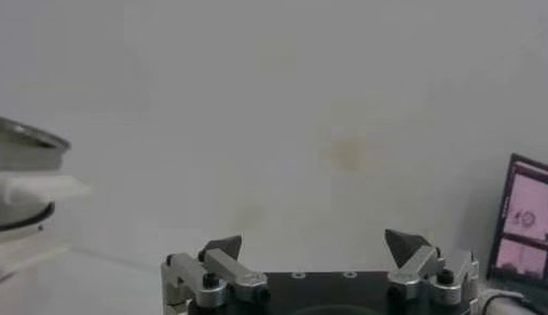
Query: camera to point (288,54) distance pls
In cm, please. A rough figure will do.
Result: 71cm.
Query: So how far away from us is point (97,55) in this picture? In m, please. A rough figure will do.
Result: 0.69m.
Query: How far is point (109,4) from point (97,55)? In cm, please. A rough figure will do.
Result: 10cm.
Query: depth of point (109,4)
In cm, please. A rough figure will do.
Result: 69cm.
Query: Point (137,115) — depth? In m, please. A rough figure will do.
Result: 0.70m.
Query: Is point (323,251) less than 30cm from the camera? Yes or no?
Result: No.
